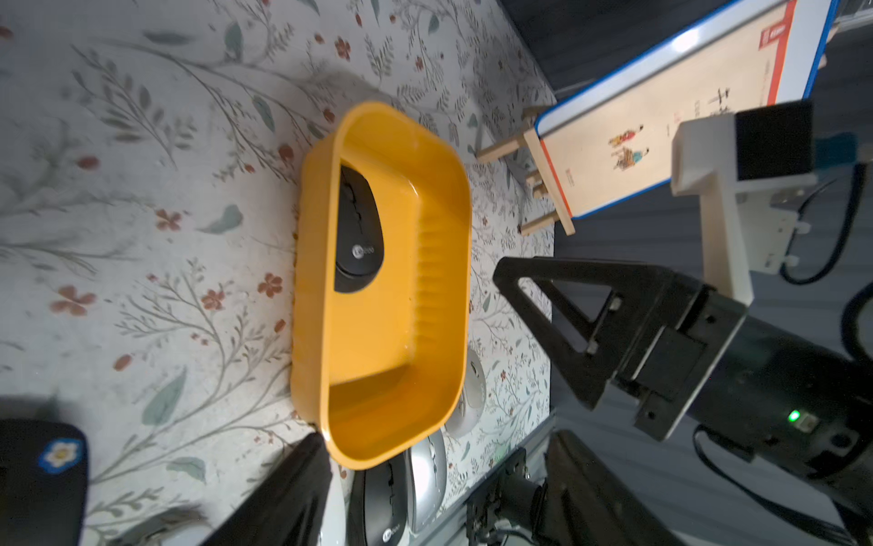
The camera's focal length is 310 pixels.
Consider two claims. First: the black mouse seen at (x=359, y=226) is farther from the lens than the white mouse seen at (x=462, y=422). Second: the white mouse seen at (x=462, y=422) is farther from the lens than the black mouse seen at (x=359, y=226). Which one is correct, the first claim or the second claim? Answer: The second claim.
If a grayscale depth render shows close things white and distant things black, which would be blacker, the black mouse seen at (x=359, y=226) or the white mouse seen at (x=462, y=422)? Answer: The white mouse.
